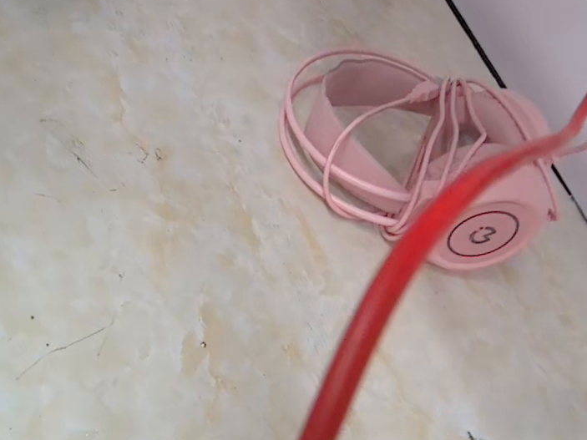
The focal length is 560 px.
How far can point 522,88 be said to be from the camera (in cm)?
74.5

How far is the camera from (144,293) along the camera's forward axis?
34.3 cm

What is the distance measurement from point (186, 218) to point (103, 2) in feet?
0.662

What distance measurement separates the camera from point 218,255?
0.387 meters

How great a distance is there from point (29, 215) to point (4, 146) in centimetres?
5.2

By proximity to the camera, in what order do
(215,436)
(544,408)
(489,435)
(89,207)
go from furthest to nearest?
(544,408)
(489,435)
(89,207)
(215,436)

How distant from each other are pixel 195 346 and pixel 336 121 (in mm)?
203

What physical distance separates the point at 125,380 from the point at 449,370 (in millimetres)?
248

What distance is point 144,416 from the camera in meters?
0.300

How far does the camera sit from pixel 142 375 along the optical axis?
31.3 centimetres

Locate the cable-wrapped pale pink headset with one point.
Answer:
[483, 210]

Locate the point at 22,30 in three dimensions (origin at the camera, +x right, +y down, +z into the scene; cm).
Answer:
(-20.3, -13.0, 41.5)

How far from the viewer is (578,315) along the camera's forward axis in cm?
54.9

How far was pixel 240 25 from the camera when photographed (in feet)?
1.786

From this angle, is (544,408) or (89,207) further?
(544,408)

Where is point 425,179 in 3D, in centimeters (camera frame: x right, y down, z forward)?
(9.4, -2.6, 44.0)

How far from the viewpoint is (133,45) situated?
461mm

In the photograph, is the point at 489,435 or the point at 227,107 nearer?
the point at 489,435
